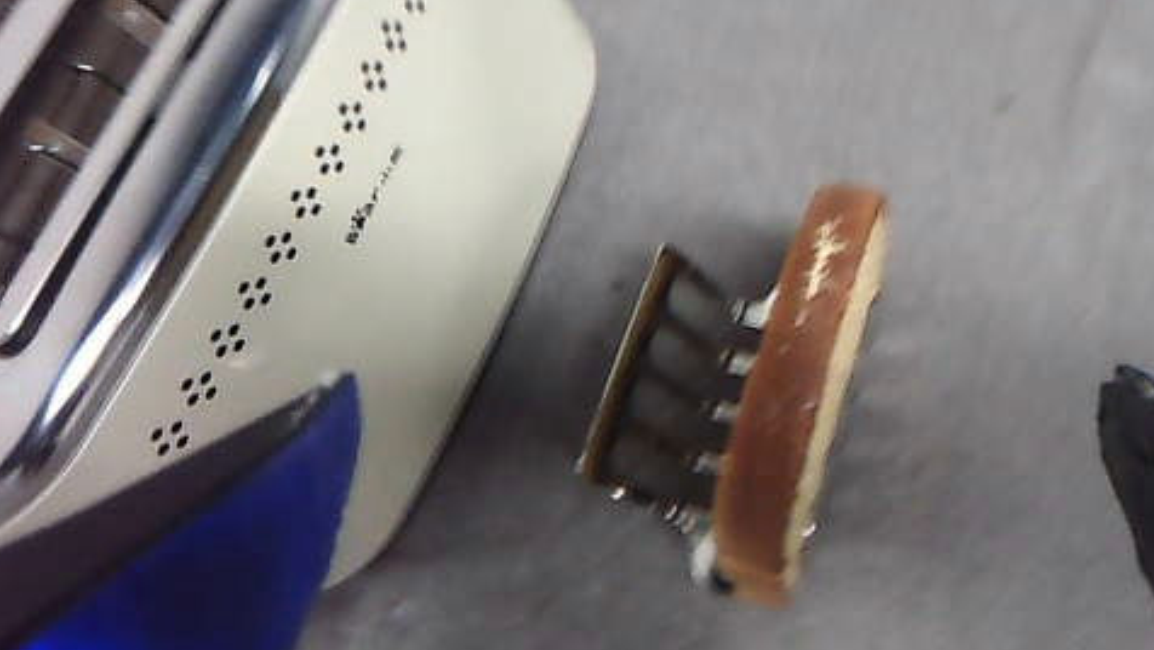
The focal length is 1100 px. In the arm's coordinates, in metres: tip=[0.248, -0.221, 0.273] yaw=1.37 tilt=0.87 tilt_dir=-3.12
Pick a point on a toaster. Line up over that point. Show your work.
Toaster: pixel (267, 69)
Where the gripper would land: (947, 630)
Gap right in the image ≈ -0.142 m
Gap up in the image ≈ 0.119 m
Image right, in the arm's axes = (cos(yaw), sin(yaw)) = (cos(1.37), sin(1.37)) = (0.199, 0.980)
Image up, in the arm's axes = (-sin(yaw), cos(yaw)) = (-0.980, 0.199)
Move = gap right × image right + gap up × image up = -0.142 × (0.199, 0.980) + 0.119 × (-0.980, 0.199) = (-0.145, -0.115) m
Target = tip + move = (0.248, -0.221) + (-0.145, -0.115) = (0.103, -0.336) m
Length of the move = √((-0.145)² + (-0.115)²) = 0.185 m
Lined up already (within 0.02 m)? 0.185 ≥ 0.02, so no
